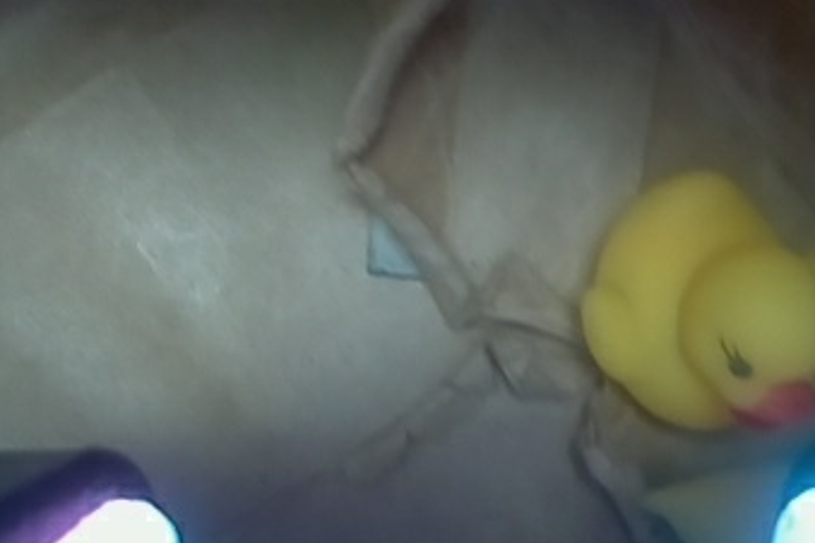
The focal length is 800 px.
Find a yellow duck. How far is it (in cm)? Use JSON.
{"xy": [710, 320], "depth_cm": 9.7}
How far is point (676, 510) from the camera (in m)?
0.10
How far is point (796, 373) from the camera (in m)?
0.09
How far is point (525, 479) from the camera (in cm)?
11.5
